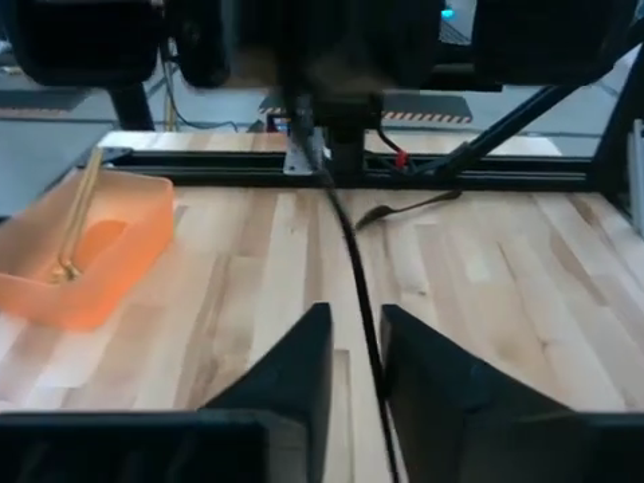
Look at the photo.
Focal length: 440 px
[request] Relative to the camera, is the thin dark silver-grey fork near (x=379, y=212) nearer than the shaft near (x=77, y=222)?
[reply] No.
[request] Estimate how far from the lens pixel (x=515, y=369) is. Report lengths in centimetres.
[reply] Approximately 37.4 centimetres.
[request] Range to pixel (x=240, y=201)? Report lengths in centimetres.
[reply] Approximately 57.8 centimetres.
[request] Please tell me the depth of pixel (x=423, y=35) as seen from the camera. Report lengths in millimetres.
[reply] Approximately 110 millimetres.
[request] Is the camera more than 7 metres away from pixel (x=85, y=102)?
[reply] No.
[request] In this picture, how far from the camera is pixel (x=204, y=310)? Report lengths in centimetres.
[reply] Approximately 42.5 centimetres.
